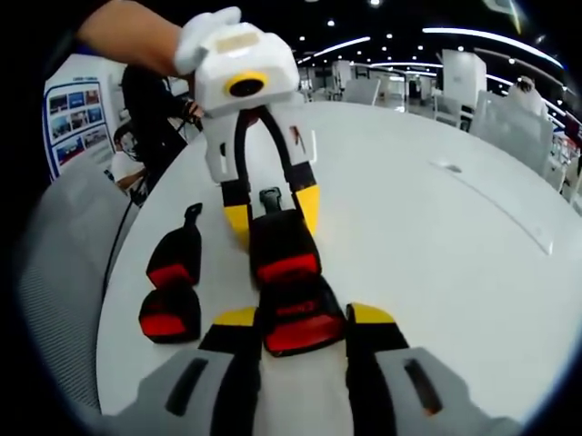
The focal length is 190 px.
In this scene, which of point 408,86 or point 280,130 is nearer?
point 280,130

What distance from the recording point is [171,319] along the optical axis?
0.333 feet

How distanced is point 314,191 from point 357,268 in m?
0.077

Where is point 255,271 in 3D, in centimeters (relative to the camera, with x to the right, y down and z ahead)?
(-3.0, 3.5, 13.7)

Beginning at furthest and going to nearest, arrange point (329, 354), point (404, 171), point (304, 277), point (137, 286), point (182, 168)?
point (182, 168)
point (404, 171)
point (137, 286)
point (304, 277)
point (329, 354)

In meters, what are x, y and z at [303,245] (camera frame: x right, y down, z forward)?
(0.005, 0.016, 0.139)

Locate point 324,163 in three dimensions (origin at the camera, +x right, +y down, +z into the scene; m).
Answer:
(0.048, -0.104, 0.323)

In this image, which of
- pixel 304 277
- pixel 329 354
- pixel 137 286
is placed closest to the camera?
pixel 329 354

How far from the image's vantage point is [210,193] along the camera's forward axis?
0.977ft

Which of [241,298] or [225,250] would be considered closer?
[241,298]

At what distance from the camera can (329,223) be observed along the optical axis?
0.660 feet

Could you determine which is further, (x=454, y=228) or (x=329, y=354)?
(x=454, y=228)

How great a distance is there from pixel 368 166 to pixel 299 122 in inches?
7.68

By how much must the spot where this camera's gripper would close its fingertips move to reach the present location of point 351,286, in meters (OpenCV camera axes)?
(0.039, -0.012, 0.015)

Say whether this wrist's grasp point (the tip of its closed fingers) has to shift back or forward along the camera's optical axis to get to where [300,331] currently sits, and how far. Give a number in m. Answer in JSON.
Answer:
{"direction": "back", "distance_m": 0.030}

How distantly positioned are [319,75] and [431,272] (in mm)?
6462

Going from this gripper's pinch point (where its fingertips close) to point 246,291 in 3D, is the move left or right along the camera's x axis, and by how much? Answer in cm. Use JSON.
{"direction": "left", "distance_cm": 4.5}

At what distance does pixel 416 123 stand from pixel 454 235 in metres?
0.635

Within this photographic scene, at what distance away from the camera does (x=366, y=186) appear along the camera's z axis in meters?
0.250

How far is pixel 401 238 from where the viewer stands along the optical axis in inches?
6.70

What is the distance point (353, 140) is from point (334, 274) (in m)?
0.372

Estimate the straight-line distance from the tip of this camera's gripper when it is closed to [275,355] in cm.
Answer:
3.7

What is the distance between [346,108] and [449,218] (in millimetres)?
930

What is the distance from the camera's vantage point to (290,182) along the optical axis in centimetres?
16.5

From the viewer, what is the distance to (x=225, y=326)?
80 mm

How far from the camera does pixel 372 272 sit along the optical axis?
0.484 feet

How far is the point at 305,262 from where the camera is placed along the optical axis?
134 millimetres
